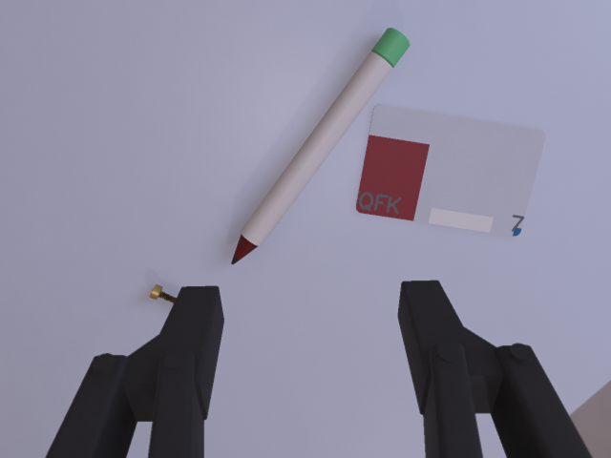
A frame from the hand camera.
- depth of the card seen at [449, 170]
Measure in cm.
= 24.2
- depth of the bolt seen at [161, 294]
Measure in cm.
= 25.1
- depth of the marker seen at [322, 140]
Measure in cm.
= 22.6
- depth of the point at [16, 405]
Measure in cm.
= 27.0
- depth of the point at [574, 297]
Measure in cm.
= 26.0
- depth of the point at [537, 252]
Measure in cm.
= 25.4
